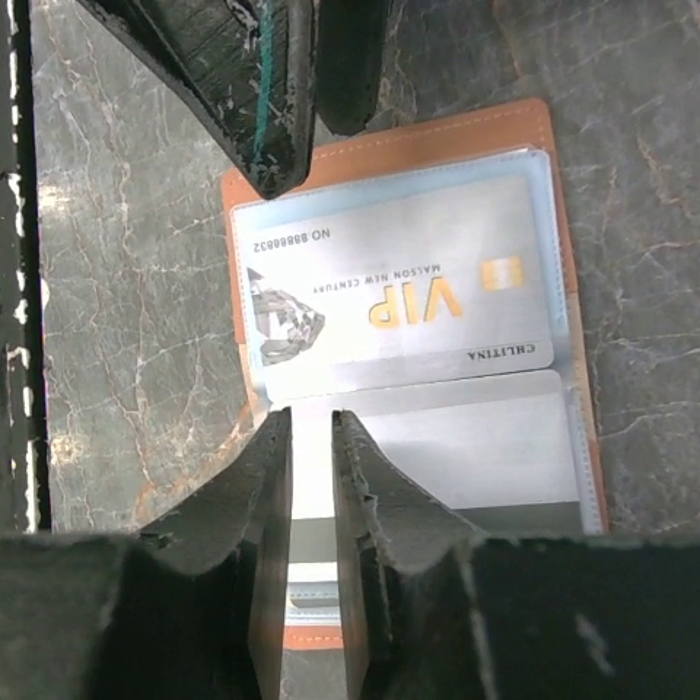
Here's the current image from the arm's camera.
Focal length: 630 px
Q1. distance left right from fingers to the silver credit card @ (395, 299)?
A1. For the fingers to line up with the silver credit card @ (395, 299), the hand should shift 24 mm to the right.

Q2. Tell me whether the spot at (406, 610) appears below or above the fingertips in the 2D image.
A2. In the 2D image, the spot at (406, 610) is below the fingertips.

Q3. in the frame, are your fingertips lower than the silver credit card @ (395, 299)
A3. Yes.

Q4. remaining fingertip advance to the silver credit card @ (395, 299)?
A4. In the pointing direction, the distance still to close between the jaws and the silver credit card @ (395, 299) is 46 mm.

